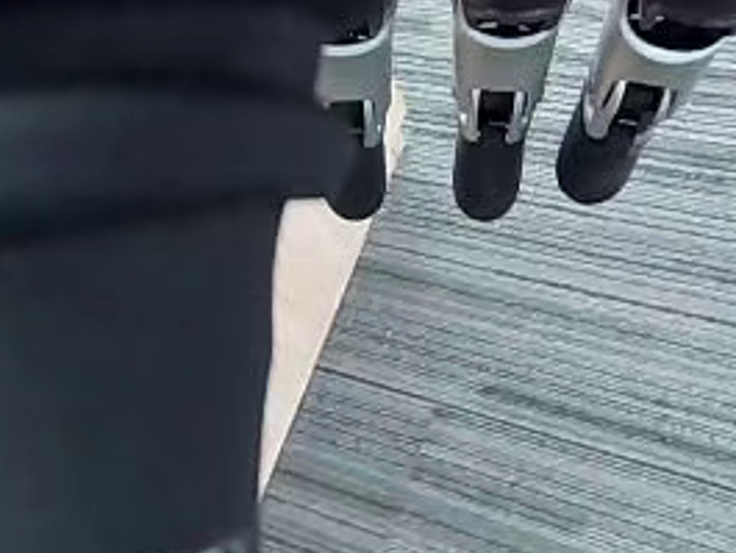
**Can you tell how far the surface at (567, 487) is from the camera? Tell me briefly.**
62.0 centimetres or so.

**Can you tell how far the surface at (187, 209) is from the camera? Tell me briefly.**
6.1 centimetres or so.

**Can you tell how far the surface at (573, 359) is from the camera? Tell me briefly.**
66.1 centimetres or so.

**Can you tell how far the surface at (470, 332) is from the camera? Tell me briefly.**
69.8 centimetres or so.

